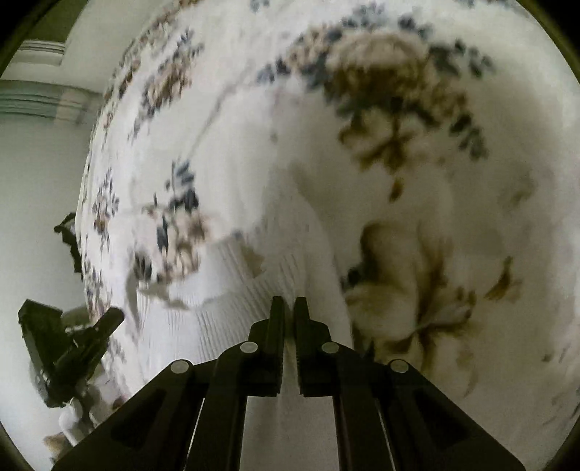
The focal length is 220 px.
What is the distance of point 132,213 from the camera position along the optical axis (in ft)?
0.814

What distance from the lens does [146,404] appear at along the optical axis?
0.041m
